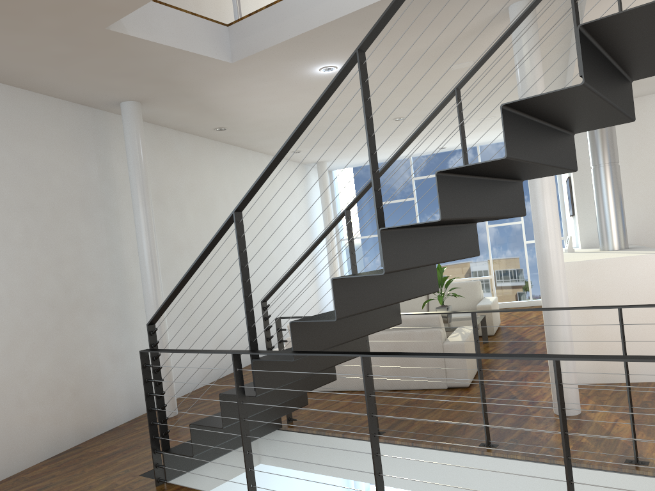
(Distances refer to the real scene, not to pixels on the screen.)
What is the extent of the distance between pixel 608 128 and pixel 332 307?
16.0 feet

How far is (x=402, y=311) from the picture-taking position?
694 centimetres

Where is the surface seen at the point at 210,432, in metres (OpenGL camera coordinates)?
(-0.60, -0.89, -2.92)

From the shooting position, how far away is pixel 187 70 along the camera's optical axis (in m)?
3.75

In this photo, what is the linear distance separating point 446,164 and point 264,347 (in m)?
4.04

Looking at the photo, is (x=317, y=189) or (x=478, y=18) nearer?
(x=478, y=18)

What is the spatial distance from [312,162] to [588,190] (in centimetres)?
381

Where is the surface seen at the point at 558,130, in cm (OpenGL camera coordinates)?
(94, 53, -230)

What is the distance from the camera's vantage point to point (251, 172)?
6.62 meters

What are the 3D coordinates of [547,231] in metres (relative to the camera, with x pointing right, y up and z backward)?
(1.27, 0.16, -3.26)

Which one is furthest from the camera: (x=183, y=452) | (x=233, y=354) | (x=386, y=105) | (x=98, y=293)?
(x=386, y=105)

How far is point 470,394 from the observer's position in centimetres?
397

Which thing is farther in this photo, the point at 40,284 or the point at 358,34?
the point at 40,284

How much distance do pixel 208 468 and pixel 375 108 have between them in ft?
11.5

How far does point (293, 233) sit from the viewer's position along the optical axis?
7564 mm

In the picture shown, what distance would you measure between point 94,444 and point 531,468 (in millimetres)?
2778

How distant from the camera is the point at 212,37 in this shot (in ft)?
11.8

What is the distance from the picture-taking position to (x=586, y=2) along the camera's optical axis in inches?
113

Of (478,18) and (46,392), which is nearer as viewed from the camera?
(478,18)

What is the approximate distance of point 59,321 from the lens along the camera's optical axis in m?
3.81

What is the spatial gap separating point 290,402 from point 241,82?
230 centimetres

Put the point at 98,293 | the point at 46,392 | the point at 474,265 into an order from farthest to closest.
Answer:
1. the point at 474,265
2. the point at 98,293
3. the point at 46,392

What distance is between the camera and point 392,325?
303 cm
